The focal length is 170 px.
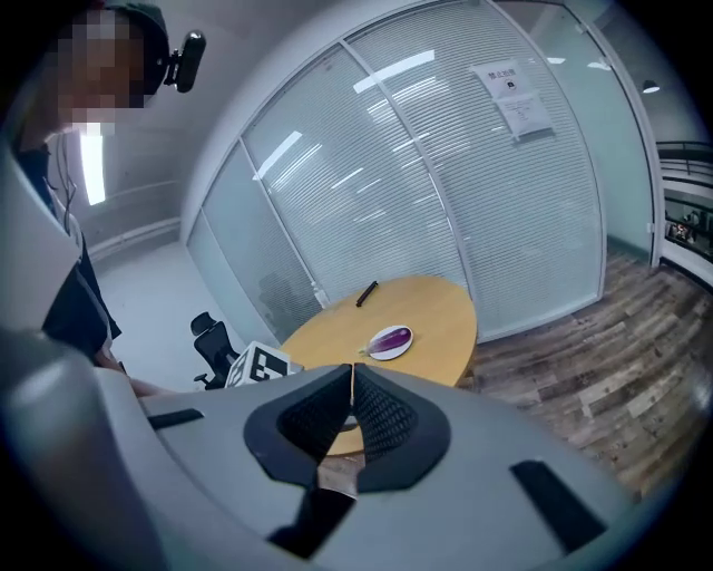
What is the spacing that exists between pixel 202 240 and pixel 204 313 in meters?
1.006

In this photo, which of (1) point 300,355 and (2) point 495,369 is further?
(2) point 495,369

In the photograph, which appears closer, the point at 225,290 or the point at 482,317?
the point at 482,317

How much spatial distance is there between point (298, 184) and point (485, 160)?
1176 mm

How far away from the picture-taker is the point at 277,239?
131.9 centimetres

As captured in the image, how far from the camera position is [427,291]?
2.383 feet

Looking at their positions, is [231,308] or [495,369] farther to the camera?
[231,308]

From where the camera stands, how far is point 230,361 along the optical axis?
1.538 m

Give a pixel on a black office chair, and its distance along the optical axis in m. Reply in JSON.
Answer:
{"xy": [210, 341], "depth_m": 1.425}

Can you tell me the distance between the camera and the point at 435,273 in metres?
1.019

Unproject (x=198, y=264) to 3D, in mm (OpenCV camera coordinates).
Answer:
(-2396, -289, 2022)

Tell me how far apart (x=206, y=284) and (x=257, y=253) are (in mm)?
1603

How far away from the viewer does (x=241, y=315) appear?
6.772 ft

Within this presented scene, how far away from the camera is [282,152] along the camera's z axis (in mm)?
988

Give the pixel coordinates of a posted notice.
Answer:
(514, 100)

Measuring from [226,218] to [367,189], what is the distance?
1488mm

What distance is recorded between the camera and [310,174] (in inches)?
39.62

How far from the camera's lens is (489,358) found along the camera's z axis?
93.9cm

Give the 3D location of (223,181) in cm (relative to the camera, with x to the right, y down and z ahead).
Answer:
(-130.9, -101.4, 126.2)
